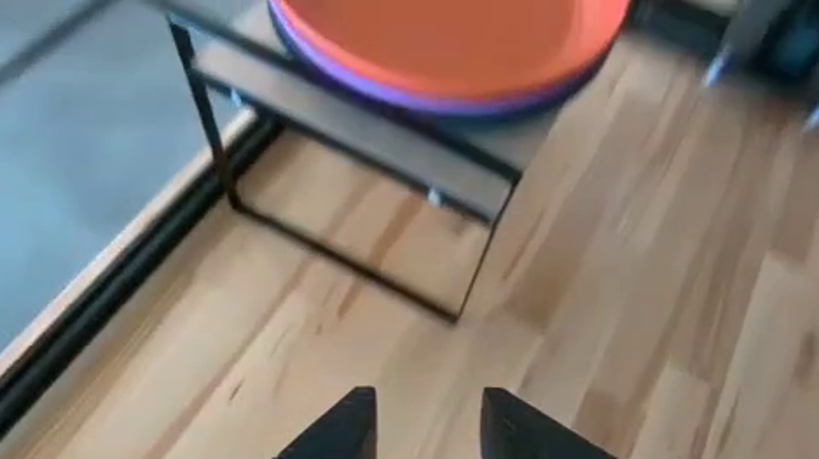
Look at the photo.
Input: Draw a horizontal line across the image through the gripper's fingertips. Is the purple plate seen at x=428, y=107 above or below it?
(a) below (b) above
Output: (b)
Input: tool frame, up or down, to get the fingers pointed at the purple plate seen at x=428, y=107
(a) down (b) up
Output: (b)
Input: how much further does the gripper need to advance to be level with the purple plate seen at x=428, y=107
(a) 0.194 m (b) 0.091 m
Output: (a)
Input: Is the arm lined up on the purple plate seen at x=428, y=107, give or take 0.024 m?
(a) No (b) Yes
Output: (a)
